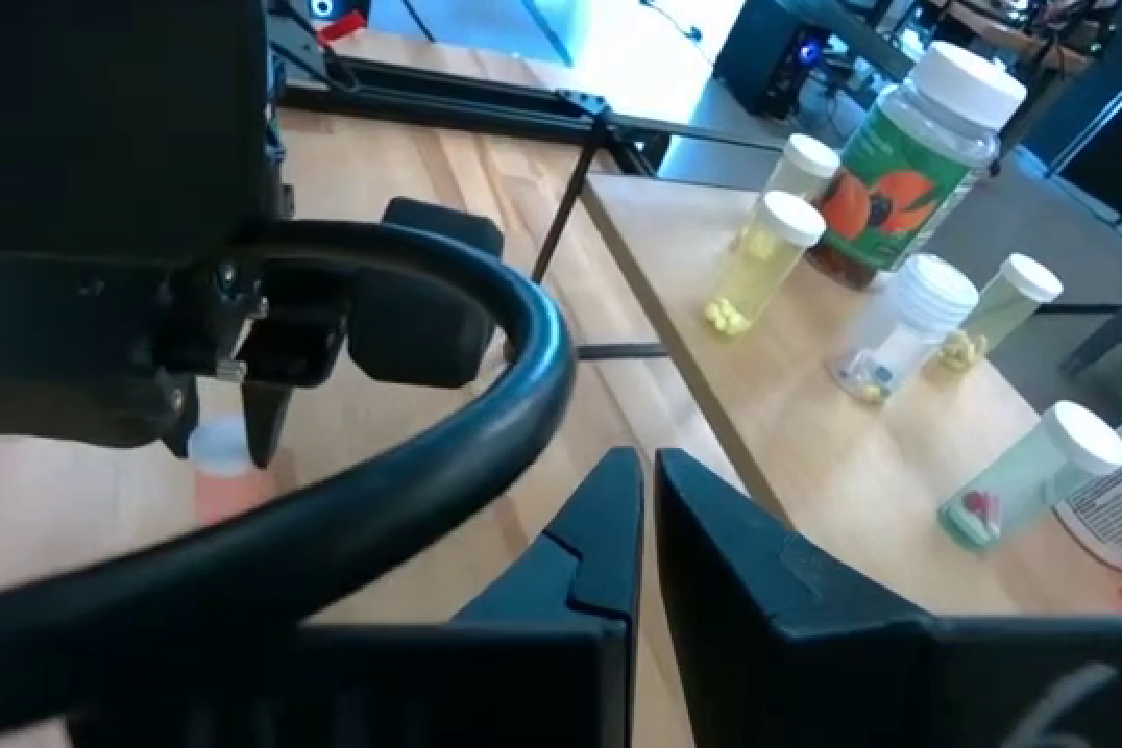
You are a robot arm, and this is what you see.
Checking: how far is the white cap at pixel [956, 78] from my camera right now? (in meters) 0.300 m
